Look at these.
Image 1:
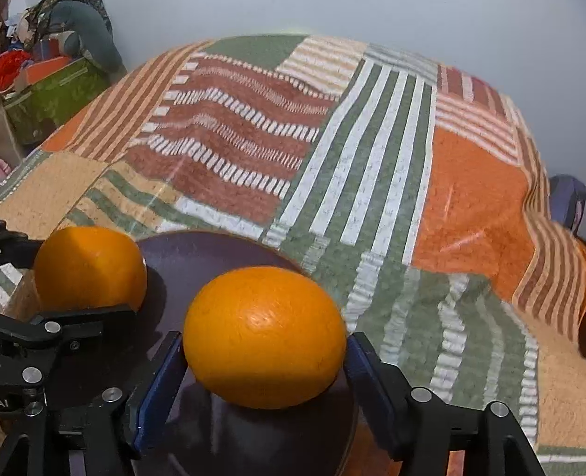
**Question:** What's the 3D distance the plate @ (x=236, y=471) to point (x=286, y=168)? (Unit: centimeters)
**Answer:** 22.2

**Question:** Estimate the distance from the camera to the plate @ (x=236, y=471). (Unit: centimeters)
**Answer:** 9.2

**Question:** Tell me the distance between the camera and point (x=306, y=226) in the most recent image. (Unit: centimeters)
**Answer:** 21.7

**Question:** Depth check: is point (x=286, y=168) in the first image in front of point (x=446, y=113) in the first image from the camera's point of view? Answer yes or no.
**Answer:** Yes

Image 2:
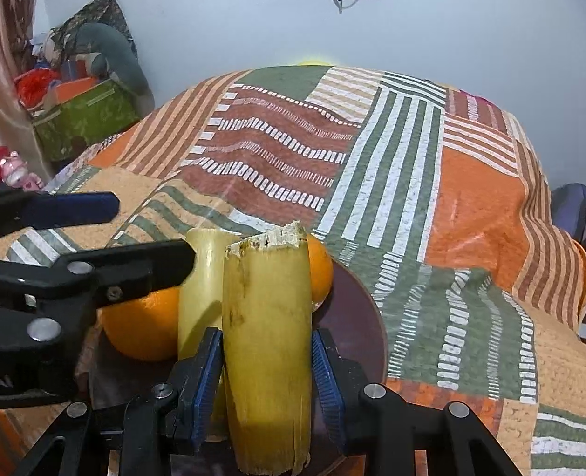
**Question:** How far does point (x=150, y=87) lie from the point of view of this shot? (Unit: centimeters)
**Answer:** 124.4

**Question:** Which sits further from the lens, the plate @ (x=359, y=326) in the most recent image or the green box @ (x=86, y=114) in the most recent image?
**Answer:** green box

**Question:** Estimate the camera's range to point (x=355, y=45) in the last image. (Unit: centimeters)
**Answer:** 91.2

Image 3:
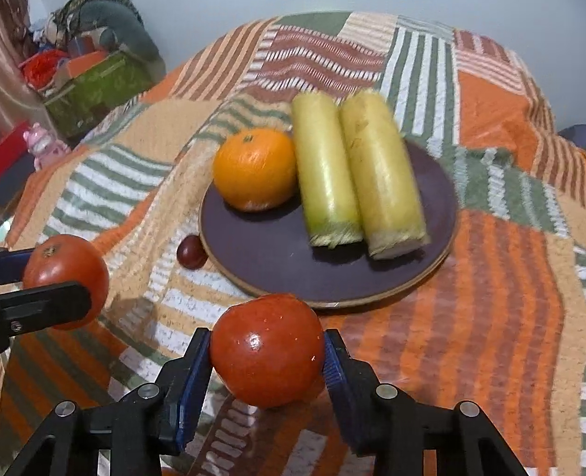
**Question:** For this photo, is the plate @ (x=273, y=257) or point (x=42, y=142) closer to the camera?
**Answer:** plate @ (x=273, y=257)

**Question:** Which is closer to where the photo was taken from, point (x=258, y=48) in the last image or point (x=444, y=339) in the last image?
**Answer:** point (x=444, y=339) in the last image

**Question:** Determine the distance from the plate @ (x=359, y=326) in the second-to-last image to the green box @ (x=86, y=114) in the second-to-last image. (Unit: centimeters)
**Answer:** 146.7

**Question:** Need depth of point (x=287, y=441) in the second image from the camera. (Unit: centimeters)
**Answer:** 9.6

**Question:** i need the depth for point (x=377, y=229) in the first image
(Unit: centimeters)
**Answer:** 21.3

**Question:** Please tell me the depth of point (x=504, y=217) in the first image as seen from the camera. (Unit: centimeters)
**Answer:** 19.0

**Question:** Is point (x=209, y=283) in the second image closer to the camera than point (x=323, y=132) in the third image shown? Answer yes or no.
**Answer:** Yes

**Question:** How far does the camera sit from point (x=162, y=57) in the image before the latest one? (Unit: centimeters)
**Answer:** 111.4

